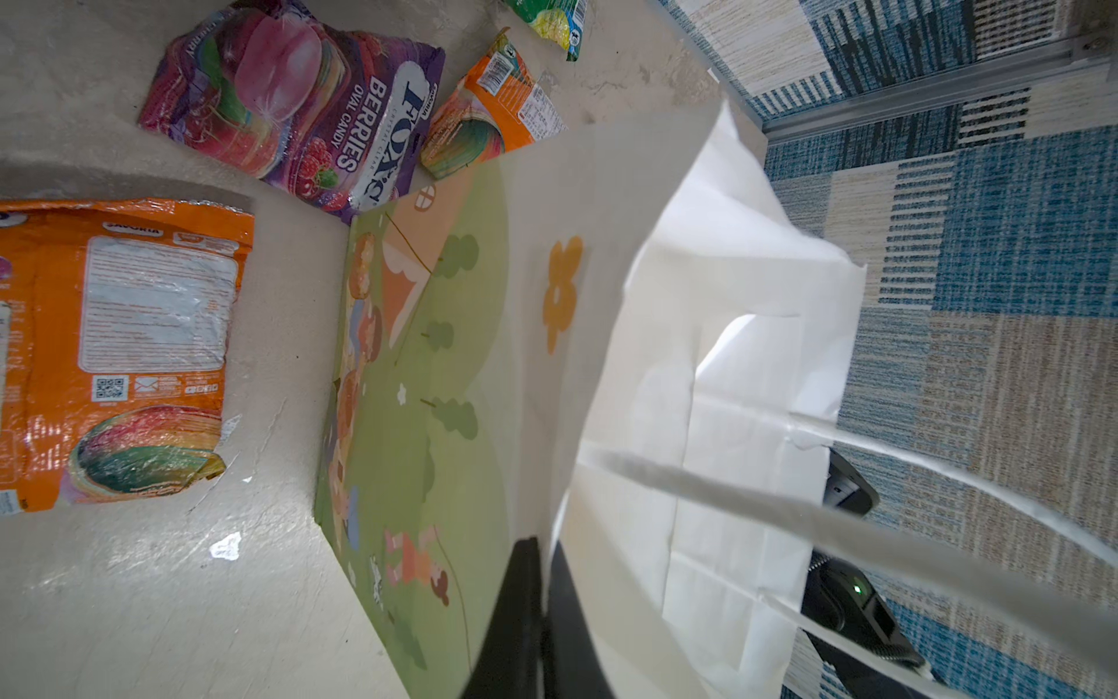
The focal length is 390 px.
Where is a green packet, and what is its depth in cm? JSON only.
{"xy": [549, 25], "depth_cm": 35.4}
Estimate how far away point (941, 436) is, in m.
0.55
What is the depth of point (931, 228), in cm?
57.1
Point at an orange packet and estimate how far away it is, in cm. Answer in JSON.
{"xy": [118, 275], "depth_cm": 19.0}
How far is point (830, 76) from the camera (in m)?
0.60
